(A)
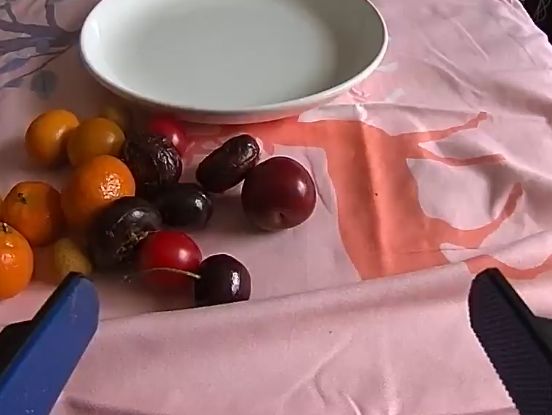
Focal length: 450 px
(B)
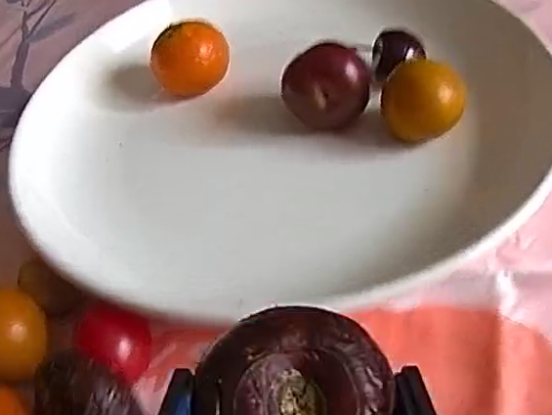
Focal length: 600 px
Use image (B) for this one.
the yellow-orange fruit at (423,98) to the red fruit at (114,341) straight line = 16 cm
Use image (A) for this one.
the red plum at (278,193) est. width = 4 cm
